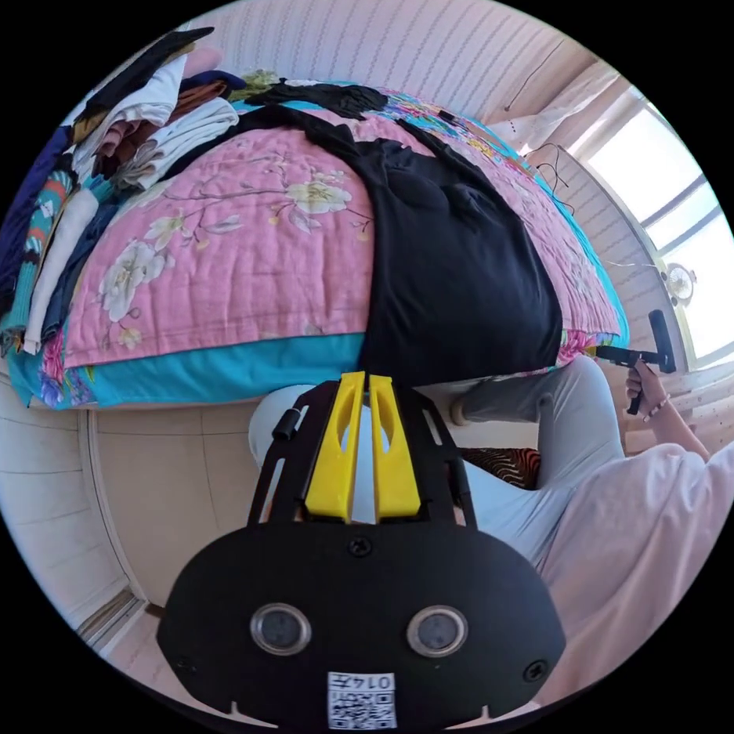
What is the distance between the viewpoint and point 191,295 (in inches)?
9.19

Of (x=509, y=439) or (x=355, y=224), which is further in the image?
(x=509, y=439)

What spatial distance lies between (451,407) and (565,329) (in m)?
0.621

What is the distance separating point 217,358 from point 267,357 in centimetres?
7.2

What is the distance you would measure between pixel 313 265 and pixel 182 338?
209 millimetres

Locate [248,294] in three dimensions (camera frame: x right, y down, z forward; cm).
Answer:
(-15.6, -9.5, 25.7)

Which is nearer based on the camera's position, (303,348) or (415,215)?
(303,348)

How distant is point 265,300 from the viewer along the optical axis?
0.264m

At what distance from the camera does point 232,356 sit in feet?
0.857

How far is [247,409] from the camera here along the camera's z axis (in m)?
0.767

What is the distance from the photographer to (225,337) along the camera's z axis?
251mm

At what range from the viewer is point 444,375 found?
38.3 cm

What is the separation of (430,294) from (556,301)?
0.407m

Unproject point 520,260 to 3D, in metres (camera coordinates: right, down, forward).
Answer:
(0.373, -0.262, 0.422)

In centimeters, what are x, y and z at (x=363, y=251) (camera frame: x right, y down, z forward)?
(-0.5, -17.8, 31.5)

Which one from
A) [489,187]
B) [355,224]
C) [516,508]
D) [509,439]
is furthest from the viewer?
[509,439]

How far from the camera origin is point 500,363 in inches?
16.02

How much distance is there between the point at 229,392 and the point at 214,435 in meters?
0.626

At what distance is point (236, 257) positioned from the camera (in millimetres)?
258

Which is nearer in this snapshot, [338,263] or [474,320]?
[338,263]

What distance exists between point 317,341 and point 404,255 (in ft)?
0.654

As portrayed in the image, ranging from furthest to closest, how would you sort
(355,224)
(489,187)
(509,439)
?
(509,439) → (489,187) → (355,224)

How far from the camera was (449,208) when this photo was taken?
0.393 metres
